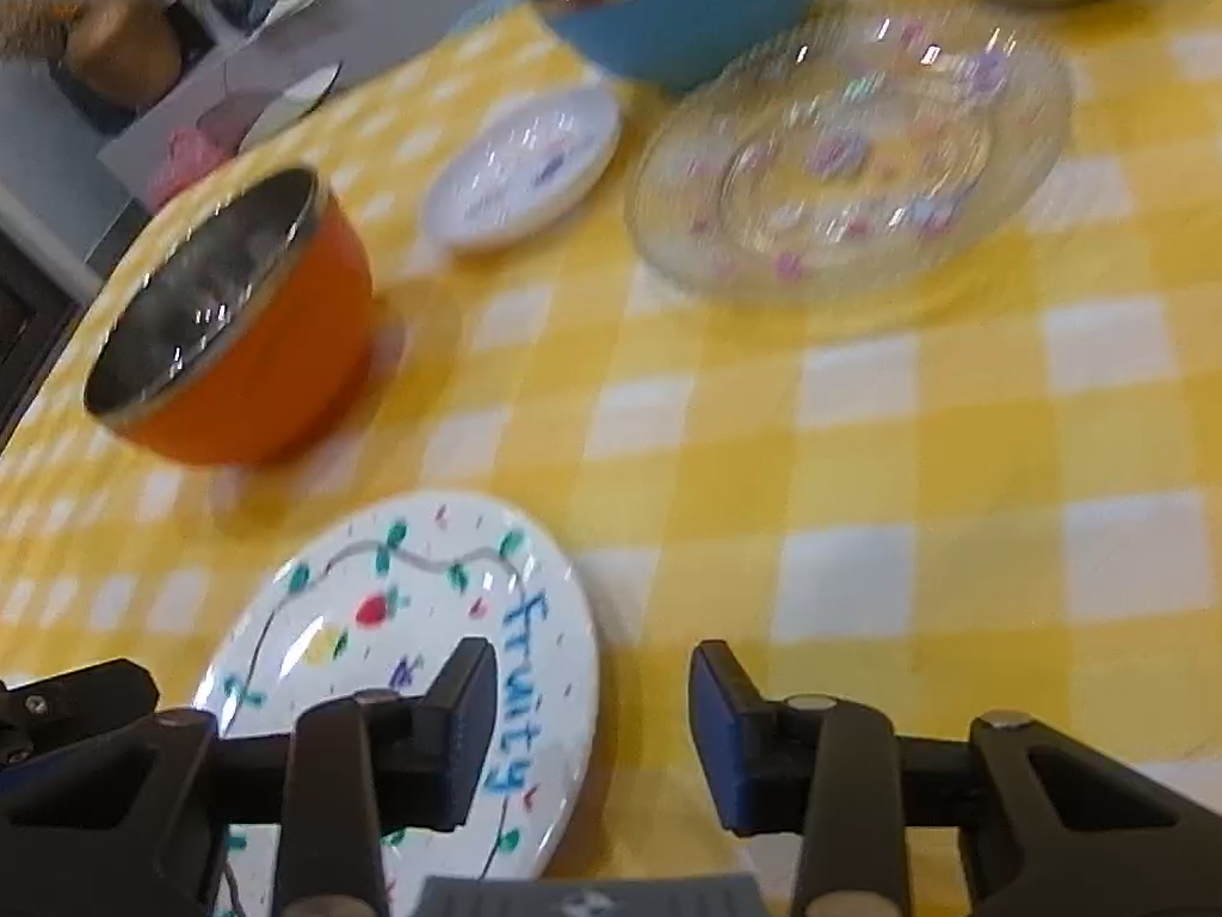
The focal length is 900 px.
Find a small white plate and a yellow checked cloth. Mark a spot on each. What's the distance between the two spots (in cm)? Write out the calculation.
Small white plate: pixel (544, 152), depth: about 36.7 cm
Yellow checked cloth: pixel (1201, 475), depth: about 15.2 cm
Difference across the image: about 19.3 cm
Depth difference = 36.7 - 15.2 = 21.5 cm
Total distance = sqrt(difference across the image^2 + depth difference^2) = sqrt(19.3^2 + 21.5^2) = 28.9 cm
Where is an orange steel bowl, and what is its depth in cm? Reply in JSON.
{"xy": [239, 346], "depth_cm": 26.8}
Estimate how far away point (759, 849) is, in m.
0.157
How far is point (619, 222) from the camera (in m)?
0.310
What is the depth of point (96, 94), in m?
2.083
